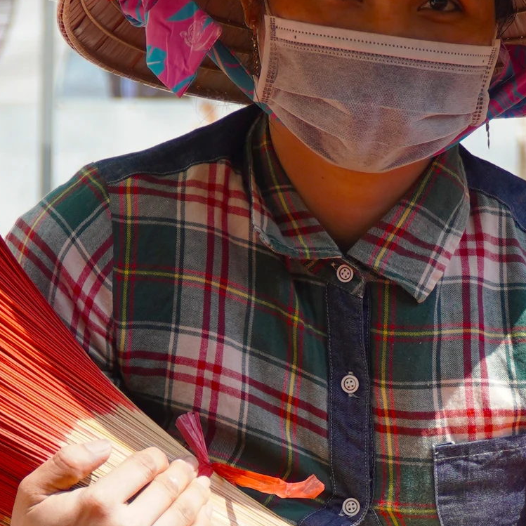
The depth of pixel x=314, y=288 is 2027 millimeters.
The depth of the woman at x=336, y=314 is 2010 millimeters.
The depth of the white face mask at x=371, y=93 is 1915 millimeters.
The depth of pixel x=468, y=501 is 2025 millimeters.
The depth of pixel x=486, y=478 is 2030 millimeters.
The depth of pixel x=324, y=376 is 2013 millimeters.
